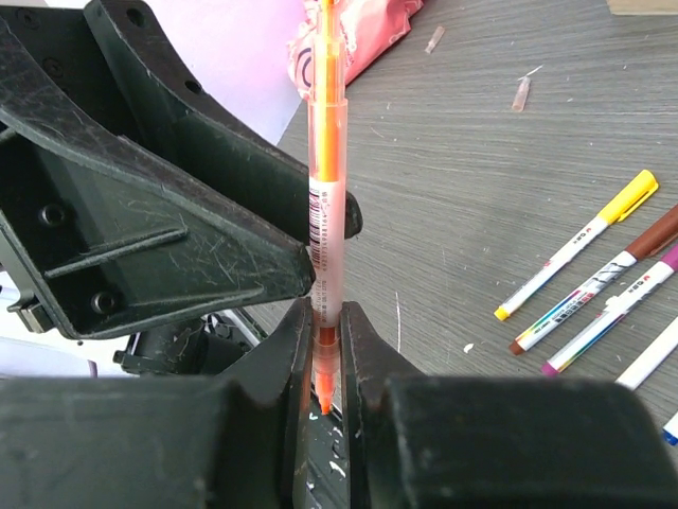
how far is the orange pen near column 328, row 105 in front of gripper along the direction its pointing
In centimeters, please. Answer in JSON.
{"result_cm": 0.9}

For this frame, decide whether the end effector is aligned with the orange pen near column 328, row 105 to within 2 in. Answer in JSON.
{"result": false}

